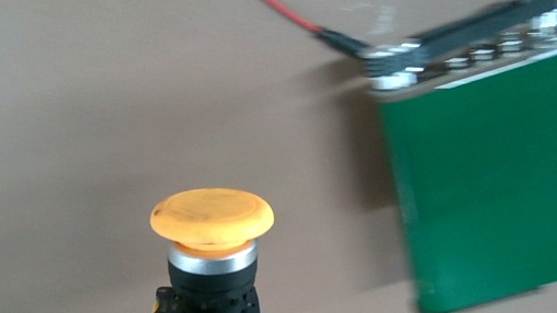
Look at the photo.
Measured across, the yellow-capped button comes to 37 mm.
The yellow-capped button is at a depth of 126 mm.
